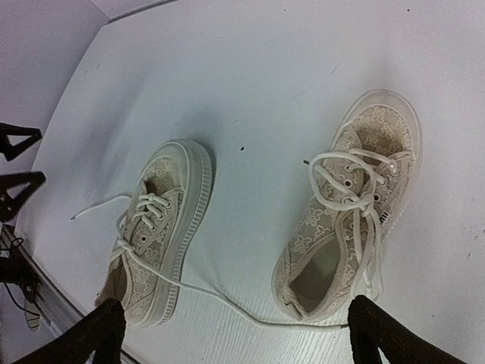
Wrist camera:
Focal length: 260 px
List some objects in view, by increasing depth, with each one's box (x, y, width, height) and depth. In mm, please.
1. beige lace sneaker: [272, 90, 150, 232], 211 mm
2. beige lace sneaker: [75, 140, 136, 187], 288 mm

